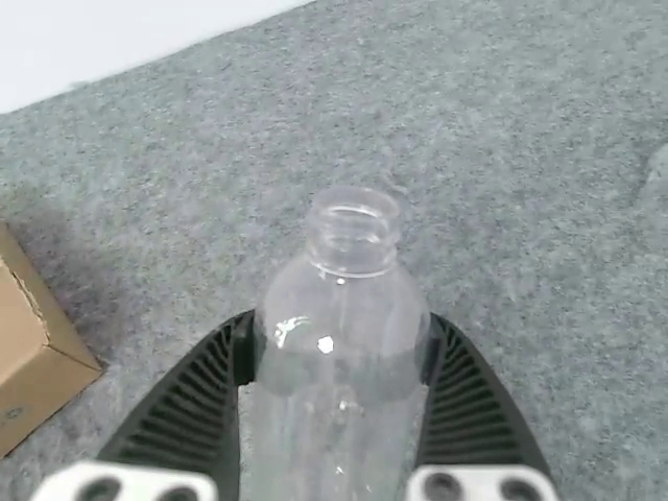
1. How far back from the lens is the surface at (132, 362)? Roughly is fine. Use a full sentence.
The photo places the surface at (132, 362) at a depth of 27 centimetres.
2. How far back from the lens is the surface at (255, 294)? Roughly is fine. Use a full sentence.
In camera coordinates, the surface at (255, 294) has a depth of 28 centimetres.
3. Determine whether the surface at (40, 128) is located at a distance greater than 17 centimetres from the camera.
Yes
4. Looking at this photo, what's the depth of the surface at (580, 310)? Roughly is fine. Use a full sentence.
In camera coordinates, the surface at (580, 310) has a depth of 24 centimetres.
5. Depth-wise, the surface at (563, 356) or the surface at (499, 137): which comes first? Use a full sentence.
The surface at (563, 356) and the surface at (499, 137) differ in depth, and the closer of them is the surface at (563, 356).
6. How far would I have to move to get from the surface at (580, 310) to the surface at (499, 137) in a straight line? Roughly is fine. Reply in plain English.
Straight-line distance, the surface at (580, 310) to the surface at (499, 137): 12 centimetres.
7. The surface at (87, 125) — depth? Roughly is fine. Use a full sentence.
The surface at (87, 125) has a depth from the camera of 36 centimetres.
